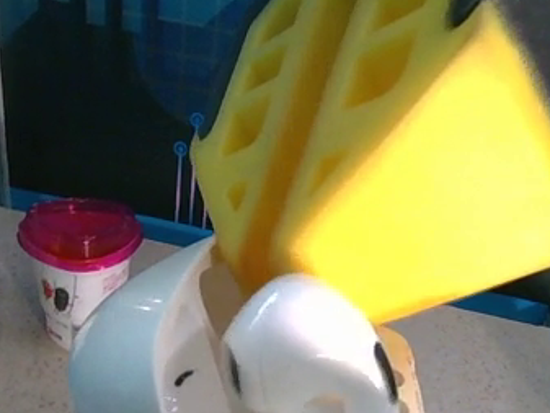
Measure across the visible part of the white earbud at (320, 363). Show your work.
Actual size ≈ 2.0 cm
Edges: (234, 321), (399, 403)
Apparent size = √((399 - 234)² + (403 - 321)²) = 184 px
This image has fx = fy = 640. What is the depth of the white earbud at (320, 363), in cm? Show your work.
Distance = focal length × actual size / apparent size = 640 × 2.0 / 184 = 7.0 cm
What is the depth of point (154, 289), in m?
0.071
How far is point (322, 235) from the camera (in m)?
0.073
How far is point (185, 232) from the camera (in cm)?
79.8
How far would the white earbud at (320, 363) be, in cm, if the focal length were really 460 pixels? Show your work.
Distance = focal length × actual size / apparent size = 460 × 2.0 / 184 = 5.0 cm
